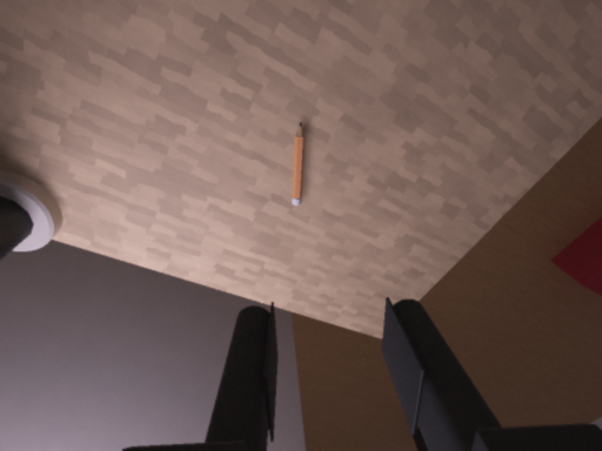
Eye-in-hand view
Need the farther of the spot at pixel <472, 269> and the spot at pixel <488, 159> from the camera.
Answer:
The spot at pixel <472, 269>
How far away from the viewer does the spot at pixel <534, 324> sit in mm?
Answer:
Roughly 2141 millimetres
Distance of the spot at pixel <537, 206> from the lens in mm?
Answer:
Roughly 1571 millimetres
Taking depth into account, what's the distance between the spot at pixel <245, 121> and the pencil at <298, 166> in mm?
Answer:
Roughly 71 millimetres
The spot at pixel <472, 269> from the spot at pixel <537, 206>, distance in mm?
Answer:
Roughly 474 millimetres
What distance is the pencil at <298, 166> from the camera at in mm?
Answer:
Roughly 325 millimetres
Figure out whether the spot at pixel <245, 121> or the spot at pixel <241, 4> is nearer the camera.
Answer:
The spot at pixel <241, 4>
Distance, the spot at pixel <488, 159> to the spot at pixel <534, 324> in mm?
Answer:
Roughly 2427 millimetres
